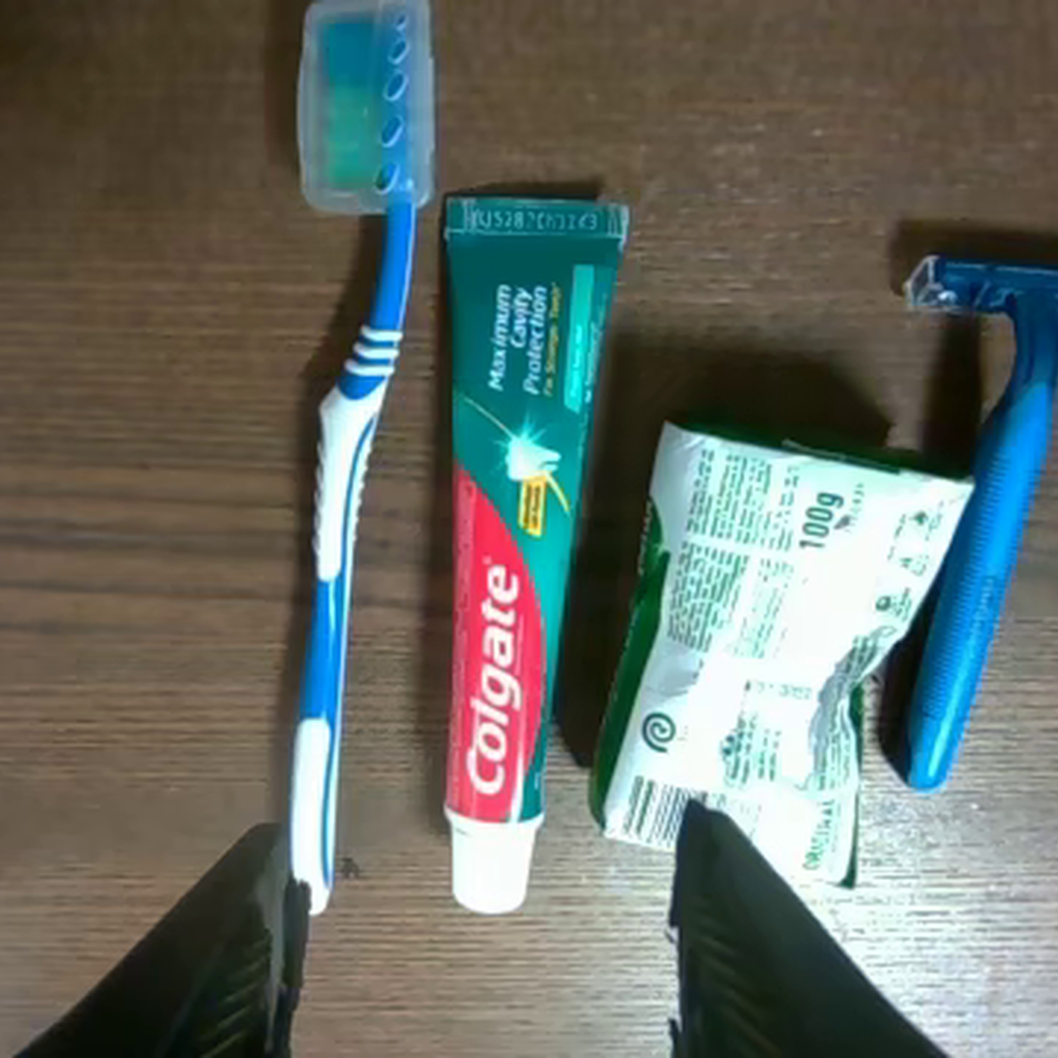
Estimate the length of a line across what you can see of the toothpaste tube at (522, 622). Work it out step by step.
Physical size ≈ 14.6 cm
Edges: (512, 910), (537, 199)
Size in the image = √((537 − 512)² + (910 − 199)²) = 711 px
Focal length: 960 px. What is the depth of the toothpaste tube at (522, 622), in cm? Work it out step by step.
Depth = focal length × physical size / size in the image = 960 × 14.6 / 711 = 19.7 cm
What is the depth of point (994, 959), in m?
0.229
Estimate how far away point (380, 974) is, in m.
0.226
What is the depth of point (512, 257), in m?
0.183
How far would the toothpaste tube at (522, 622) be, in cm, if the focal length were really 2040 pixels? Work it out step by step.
Depth = focal length × physical size / size in the image = 2040 × 14.6 / 711 = 41.9 cm
